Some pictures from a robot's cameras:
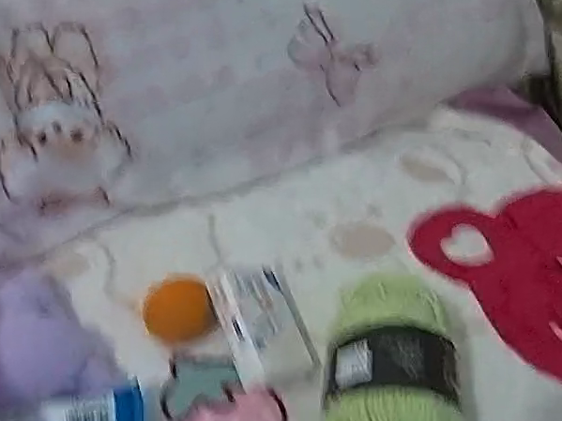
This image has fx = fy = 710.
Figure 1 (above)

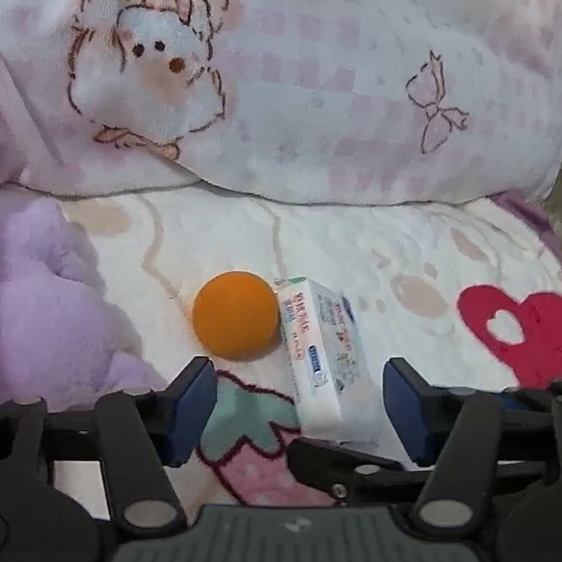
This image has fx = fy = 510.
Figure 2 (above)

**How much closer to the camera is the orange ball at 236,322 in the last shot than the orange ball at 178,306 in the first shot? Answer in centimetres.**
20.7 cm.

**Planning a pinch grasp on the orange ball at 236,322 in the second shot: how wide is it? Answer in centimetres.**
Around 4.1 cm.

